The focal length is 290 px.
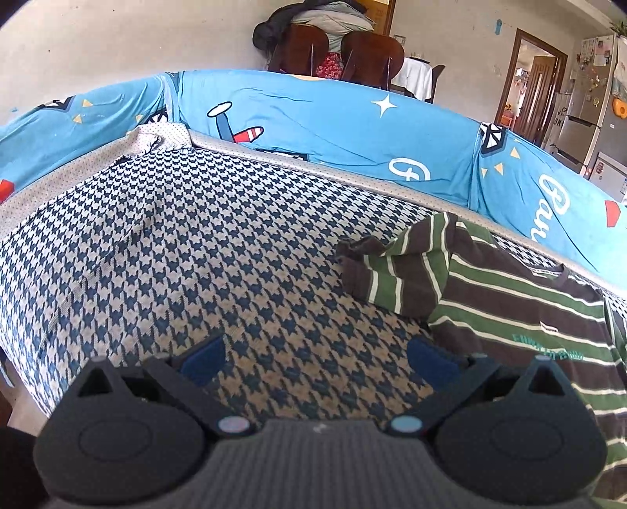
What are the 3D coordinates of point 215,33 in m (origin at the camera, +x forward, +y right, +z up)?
(1.016, -0.514, 1.166)

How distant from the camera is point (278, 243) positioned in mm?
346

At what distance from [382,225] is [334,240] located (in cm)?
8.4

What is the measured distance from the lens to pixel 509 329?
0.279m

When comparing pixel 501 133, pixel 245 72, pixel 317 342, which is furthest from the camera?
pixel 245 72

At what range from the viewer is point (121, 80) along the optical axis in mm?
717

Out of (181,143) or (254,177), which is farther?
(181,143)

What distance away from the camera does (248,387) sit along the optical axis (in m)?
0.206

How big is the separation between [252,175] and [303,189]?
0.308 ft

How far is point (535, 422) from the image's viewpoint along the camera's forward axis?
0.163 ft

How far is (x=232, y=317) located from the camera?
0.831ft

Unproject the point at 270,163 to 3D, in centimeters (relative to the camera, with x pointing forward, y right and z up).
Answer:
(50.8, -9.1, 19.8)

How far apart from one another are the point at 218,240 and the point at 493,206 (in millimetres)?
457

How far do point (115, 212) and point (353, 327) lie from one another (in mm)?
349

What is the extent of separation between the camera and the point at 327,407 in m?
0.203

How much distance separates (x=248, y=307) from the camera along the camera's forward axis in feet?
0.872

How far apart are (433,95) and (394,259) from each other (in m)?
1.937

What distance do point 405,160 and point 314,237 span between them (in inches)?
9.83

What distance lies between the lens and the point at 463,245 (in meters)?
0.355

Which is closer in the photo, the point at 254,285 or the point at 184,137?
the point at 254,285

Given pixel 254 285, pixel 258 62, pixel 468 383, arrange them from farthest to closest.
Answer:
pixel 258 62, pixel 254 285, pixel 468 383

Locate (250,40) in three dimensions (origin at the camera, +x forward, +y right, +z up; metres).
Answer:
(1.272, -0.401, 1.331)

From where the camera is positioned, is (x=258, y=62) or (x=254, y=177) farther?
(x=258, y=62)
